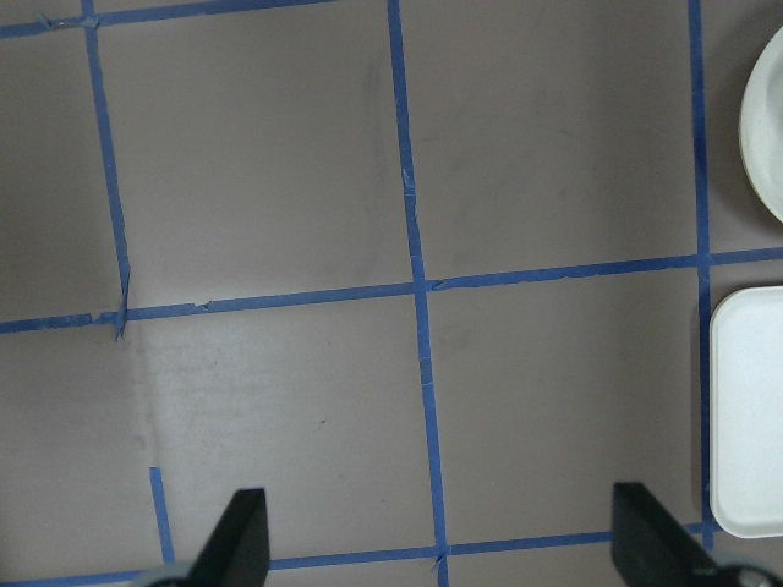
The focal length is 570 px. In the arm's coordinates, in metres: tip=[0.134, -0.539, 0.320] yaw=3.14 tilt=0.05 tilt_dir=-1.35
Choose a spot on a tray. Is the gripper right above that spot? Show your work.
Tray: at (749, 416)
Going straight down, the gripper lands at: (413, 335)
Offset right in the picture ≈ 0.291 m
Offset up in the picture ≈ -0.078 m
Picture right, in the arm's axes = (cos(yaw), sin(yaw)) = (cos(3.14), sin(3.14)) = (-1.000, 0.002)
Picture up, in the arm's axes = (-sin(yaw), cos(yaw)) = (-0.002, -1.000)
Move = offset right × picture right + offset up × picture up = 0.291 × (-1.000, 0.002) + (-0.078) × (-0.002, -1.000) = (-0.291, 0.079) m
Target = tip + move = (0.134, -0.539) + (-0.291, 0.079) = (-0.157, -0.460) m
Distance to move = √((-0.291)² + 0.079²) = 0.302 m
Lined up (within 0.02 m)? 0.302 ≥ 0.02, so no
